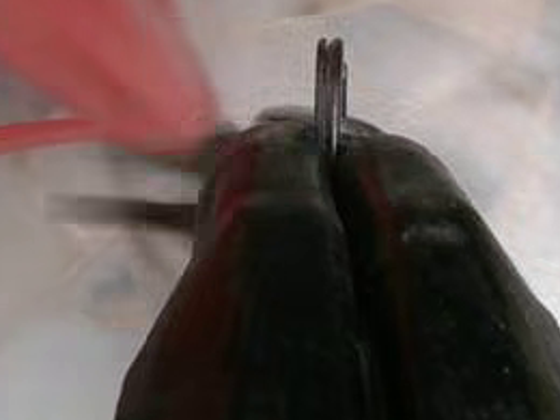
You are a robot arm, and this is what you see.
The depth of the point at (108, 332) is 654 mm.
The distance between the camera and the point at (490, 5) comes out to 671 mm.
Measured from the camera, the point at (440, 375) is 59 mm away.
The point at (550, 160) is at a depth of 670 mm.
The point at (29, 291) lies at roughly 653 mm from the camera.
